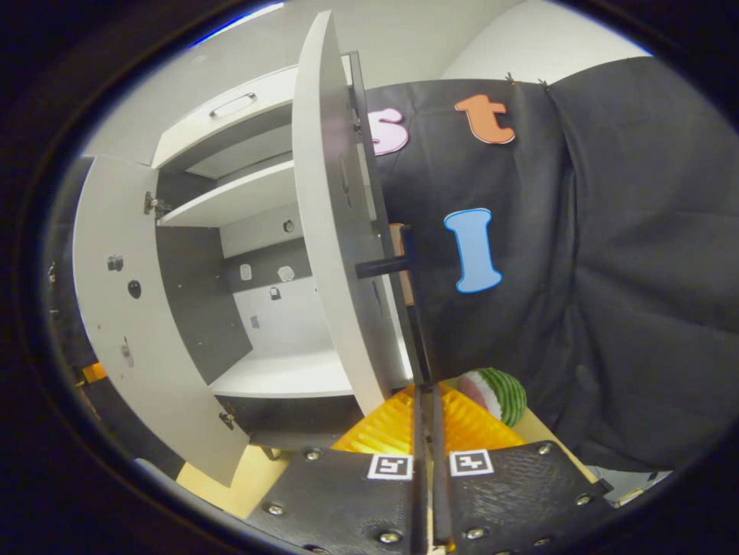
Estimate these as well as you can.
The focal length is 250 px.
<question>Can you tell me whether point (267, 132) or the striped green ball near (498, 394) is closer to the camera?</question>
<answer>point (267, 132)</answer>
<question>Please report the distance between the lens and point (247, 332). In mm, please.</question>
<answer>633 mm</answer>
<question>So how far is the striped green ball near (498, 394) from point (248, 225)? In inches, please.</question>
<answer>30.9 in</answer>
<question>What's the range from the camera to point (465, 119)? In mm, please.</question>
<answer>638 mm</answer>
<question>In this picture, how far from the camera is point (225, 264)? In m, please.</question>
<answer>0.592 m</answer>
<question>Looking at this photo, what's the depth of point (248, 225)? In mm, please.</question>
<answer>577 mm</answer>
